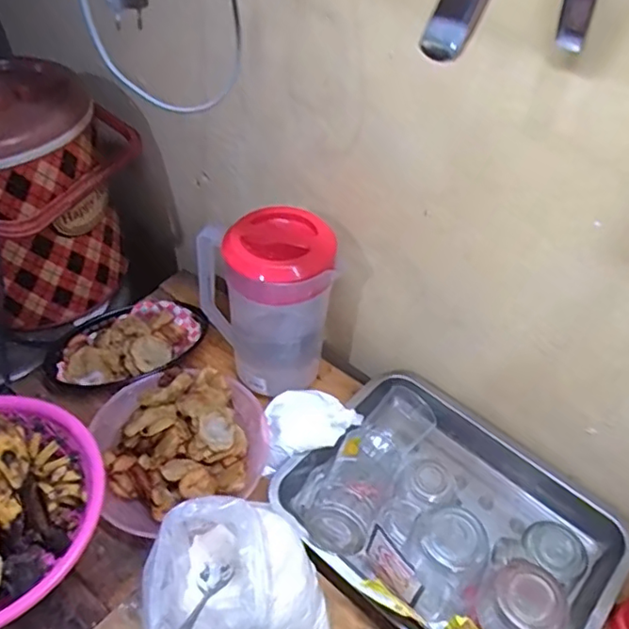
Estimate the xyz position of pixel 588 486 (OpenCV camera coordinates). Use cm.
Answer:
(30.8, 19.4, 65.8)

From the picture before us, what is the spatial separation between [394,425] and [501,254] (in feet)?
0.812

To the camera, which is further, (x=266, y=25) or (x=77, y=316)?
(x=77, y=316)

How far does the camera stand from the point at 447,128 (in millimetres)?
571

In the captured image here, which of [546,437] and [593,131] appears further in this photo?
[546,437]

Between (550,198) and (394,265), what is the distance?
0.727 ft

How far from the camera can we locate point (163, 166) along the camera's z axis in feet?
3.374

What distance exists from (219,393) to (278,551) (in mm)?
245

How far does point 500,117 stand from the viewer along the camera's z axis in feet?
1.718

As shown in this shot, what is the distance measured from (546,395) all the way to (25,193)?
68.0 cm

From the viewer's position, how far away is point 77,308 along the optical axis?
2.961 feet

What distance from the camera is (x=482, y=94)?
52.1cm

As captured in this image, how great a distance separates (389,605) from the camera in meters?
0.554

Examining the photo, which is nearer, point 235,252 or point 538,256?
point 538,256

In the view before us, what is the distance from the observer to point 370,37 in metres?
0.567

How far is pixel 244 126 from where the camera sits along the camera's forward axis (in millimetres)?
766

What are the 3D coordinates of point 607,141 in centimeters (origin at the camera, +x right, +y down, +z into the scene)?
(23.0, -13.5, 45.8)

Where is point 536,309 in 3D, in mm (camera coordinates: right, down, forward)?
(222, -5, 586)

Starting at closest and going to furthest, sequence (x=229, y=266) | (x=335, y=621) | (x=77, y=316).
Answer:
1. (x=335, y=621)
2. (x=229, y=266)
3. (x=77, y=316)

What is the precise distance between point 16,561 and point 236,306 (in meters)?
0.352

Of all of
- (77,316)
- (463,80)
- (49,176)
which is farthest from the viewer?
(77,316)

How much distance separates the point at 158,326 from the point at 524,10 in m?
0.599

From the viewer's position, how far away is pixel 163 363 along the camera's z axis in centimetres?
77.7
